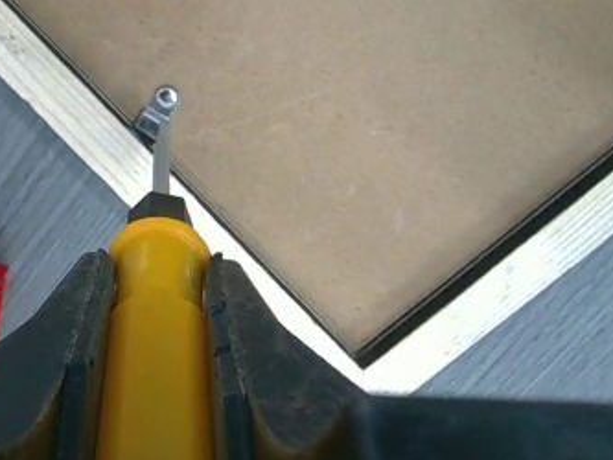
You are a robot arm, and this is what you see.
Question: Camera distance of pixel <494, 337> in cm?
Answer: 27.0

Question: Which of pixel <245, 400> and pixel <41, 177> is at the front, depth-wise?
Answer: pixel <245, 400>

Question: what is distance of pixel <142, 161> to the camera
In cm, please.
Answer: 21.7

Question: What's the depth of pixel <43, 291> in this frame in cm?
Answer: 24.4

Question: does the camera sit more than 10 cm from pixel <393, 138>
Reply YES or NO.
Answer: YES

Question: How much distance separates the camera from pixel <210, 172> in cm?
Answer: 23.3

